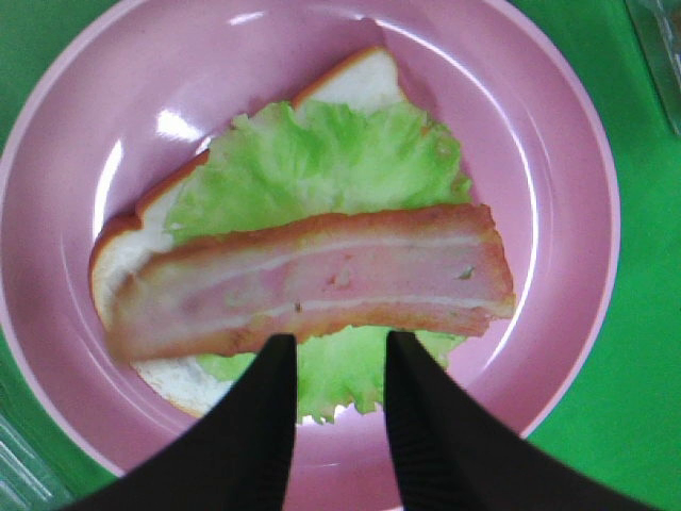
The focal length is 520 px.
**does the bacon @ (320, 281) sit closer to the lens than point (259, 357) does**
No.

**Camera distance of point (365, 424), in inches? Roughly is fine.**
Approximately 9 inches.

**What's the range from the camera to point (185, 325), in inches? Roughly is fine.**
Approximately 7 inches.

